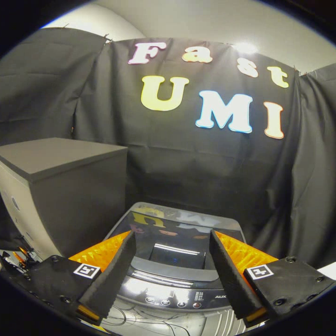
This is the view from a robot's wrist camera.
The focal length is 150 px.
> What's the depth of the spot at x=160, y=135 in this frame?
Approx. 23.2 inches
> Estimate the distance from the camera to the spot at x=201, y=202.
Approx. 23.4 inches
> Need depth of the spot at x=73, y=111 from the camera.
Approx. 26.0 inches
> How far is the spot at x=256, y=70 from the spot at x=160, y=135?
Approx. 21.8 inches
> depth of the spot at x=106, y=133
Approx. 25.6 inches
> Give me the depth of the spot at x=241, y=140.
Approx. 20.6 inches
> What is the Euclidean distance between the spot at x=106, y=133 and the spot at x=73, y=111?
Approx. 11.7 inches
